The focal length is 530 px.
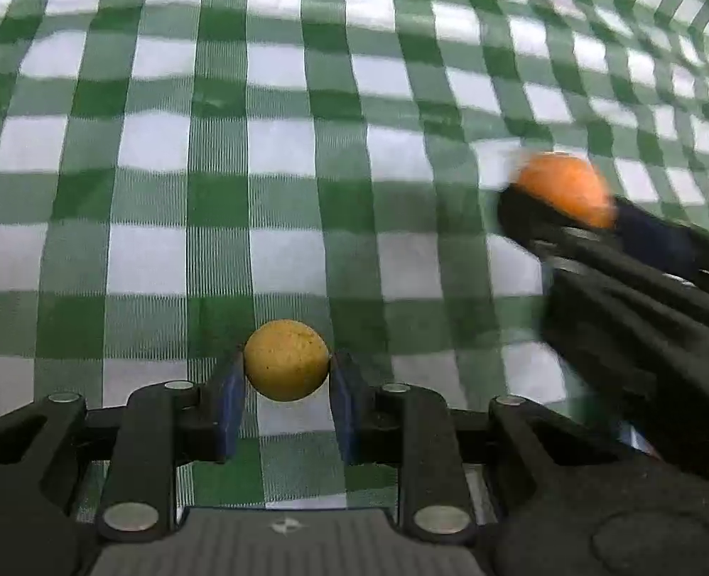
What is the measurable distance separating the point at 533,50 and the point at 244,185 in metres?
0.24

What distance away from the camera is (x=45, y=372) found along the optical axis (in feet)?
0.57

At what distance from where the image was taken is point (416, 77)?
29.2 cm

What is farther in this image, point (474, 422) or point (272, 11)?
point (272, 11)

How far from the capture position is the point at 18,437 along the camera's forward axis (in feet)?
0.25

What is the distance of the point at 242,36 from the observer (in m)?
0.26

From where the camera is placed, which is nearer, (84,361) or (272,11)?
(84,361)

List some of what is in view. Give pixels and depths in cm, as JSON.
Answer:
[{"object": "small yellow fruit", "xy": [285, 360], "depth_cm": 14.3}]

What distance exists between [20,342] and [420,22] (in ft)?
0.97

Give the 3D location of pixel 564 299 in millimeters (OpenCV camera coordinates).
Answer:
(54, 4, 128)

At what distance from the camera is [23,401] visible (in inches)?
6.63

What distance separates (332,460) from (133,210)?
134 millimetres

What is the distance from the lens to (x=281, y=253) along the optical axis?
22.8 centimetres

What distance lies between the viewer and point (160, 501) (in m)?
0.06

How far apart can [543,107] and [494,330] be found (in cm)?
16.2

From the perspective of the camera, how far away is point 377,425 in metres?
0.10

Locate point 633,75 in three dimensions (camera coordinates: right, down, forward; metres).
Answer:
(0.234, -0.164, 0.363)
